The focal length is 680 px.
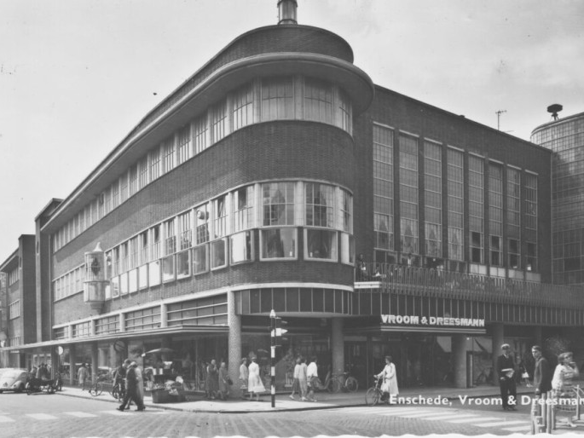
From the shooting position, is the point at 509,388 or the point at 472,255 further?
the point at 472,255

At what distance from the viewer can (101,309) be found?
50.7 m

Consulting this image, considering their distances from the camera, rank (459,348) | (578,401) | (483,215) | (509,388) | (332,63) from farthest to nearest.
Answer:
(483,215) → (459,348) → (332,63) → (509,388) → (578,401)

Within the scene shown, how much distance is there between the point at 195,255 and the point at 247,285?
6.21m

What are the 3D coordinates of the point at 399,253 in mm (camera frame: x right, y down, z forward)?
(5938, 1908, 37461)

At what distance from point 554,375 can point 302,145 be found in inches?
605

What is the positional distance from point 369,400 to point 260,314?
6.37m

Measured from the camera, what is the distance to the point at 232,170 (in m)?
31.0

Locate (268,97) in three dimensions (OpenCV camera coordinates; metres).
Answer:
(-1.01, -5.32, 29.80)

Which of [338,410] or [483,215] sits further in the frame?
[483,215]

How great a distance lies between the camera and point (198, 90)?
32.4 metres

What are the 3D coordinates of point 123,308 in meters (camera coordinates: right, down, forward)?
(-11.24, 5.99, 45.46)

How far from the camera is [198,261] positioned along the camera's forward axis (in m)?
34.3

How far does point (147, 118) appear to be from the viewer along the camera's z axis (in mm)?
41573

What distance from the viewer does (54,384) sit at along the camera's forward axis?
4183 cm

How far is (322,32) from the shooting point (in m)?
28.8

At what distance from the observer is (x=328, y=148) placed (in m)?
29.7

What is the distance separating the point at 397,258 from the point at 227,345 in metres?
11.3

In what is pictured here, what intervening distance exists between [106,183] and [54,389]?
15.5m

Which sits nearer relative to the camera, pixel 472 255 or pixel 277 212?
pixel 277 212

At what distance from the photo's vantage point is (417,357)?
35.7 meters

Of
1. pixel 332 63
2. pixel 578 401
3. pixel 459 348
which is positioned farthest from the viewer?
pixel 459 348

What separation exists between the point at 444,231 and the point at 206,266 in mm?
15196
